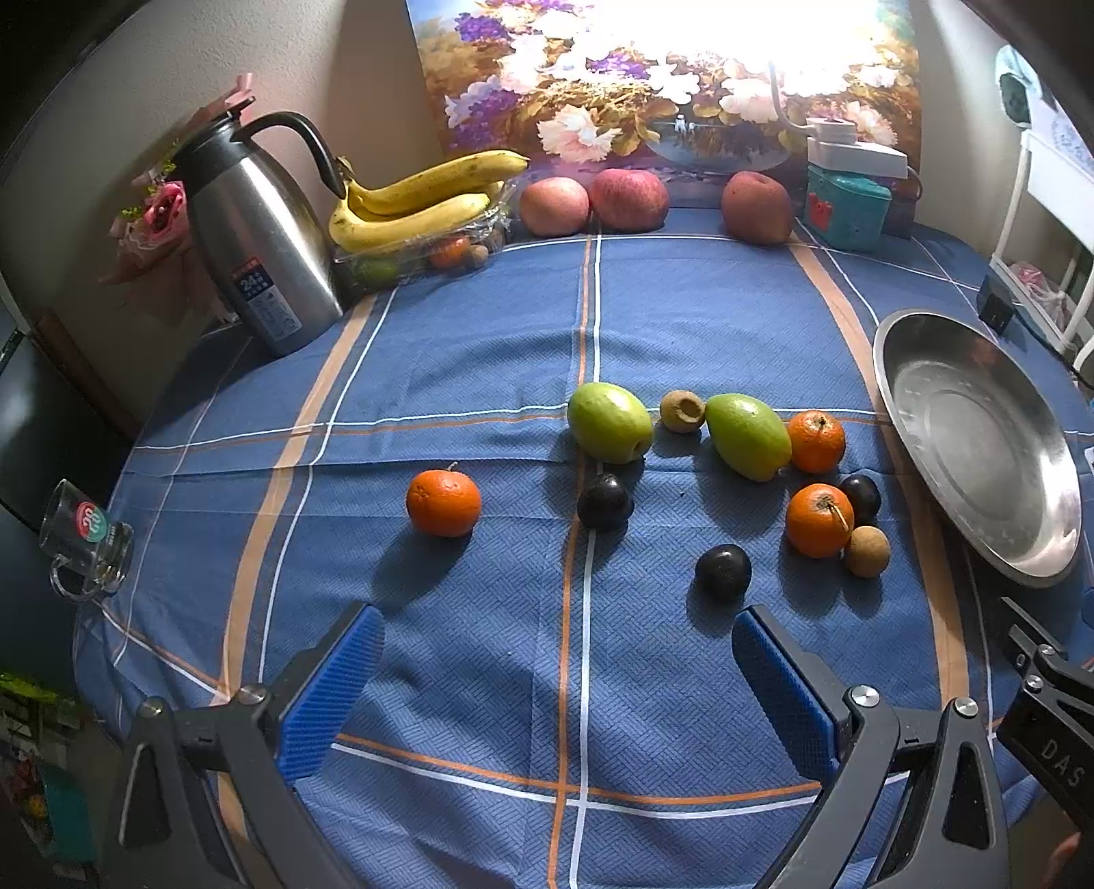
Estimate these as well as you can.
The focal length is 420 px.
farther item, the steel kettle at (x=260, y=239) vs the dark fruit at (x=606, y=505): the steel kettle
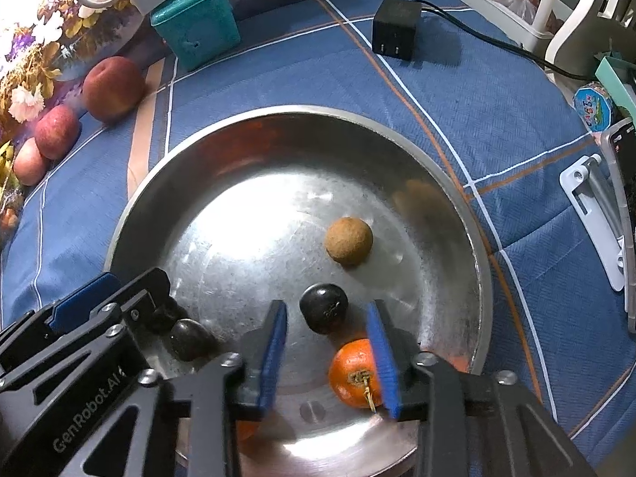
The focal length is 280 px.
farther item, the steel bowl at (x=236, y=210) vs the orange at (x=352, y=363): the steel bowl
